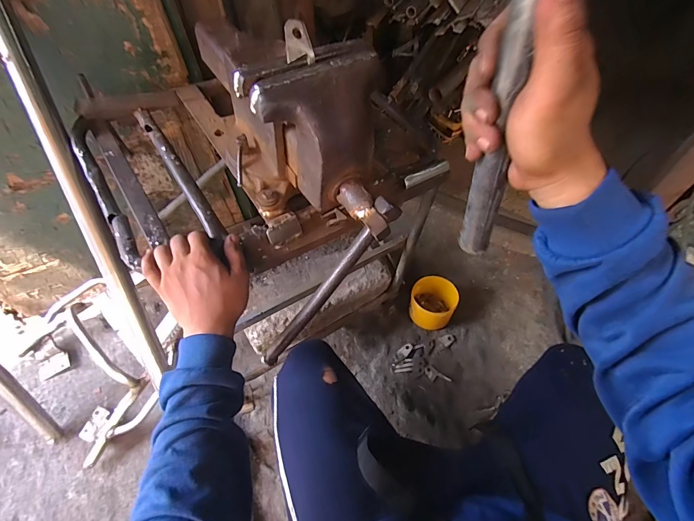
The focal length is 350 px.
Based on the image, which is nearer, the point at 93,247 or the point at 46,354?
the point at 93,247

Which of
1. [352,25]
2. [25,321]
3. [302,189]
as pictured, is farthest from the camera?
[352,25]

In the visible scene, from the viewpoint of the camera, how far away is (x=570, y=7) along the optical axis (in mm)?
173

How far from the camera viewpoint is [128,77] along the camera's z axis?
0.61 meters

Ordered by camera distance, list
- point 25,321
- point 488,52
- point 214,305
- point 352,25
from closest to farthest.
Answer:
point 488,52 < point 214,305 < point 25,321 < point 352,25

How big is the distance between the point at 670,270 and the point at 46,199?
0.94 meters

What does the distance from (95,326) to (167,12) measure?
0.72m

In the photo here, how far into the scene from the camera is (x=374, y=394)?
2.741 ft

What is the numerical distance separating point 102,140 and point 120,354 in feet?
1.77

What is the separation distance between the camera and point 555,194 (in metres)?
0.23

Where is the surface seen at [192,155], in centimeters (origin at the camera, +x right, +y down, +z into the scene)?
(-33.6, -22.8, 77.0)

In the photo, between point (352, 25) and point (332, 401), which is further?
point (352, 25)

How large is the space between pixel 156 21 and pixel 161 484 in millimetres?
655

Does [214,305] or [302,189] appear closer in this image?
[214,305]

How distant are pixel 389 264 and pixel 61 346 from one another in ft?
2.58

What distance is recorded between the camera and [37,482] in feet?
2.29

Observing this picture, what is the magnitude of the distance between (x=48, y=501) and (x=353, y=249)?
808 millimetres

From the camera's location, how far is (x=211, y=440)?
1.038 feet

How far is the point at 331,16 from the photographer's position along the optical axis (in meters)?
1.09

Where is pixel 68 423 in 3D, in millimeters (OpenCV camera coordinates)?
(-599, 351, 762)

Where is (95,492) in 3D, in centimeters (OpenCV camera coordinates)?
(-49.1, 45.3, 69.2)

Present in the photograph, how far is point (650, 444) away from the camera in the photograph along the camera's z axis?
26.5 cm

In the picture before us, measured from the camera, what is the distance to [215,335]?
1.174ft
